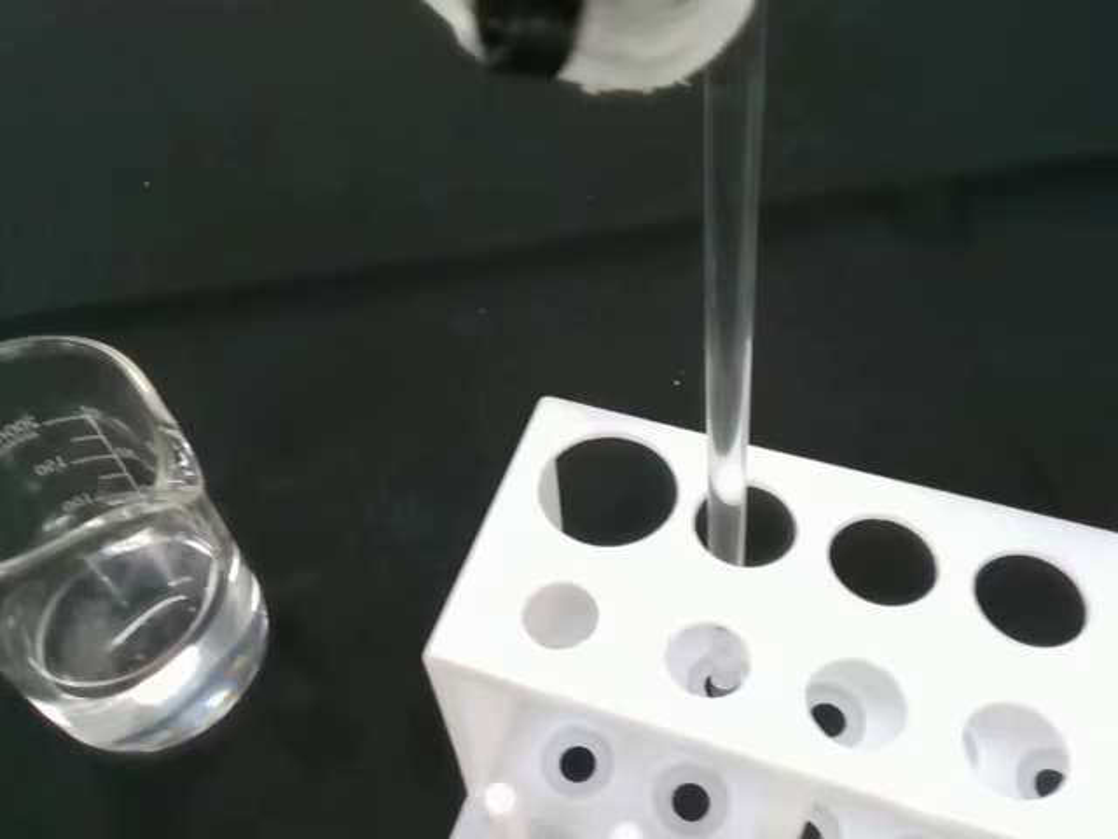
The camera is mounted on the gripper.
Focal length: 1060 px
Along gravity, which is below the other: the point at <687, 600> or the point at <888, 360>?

It's the point at <888, 360>.

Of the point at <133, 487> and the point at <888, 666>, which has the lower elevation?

It's the point at <133, 487>.

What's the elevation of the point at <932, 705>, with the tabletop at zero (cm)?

Its height is 8.7 cm.

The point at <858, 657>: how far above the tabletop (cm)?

Its height is 8.7 cm.

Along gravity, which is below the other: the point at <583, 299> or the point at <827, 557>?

It's the point at <583, 299>.

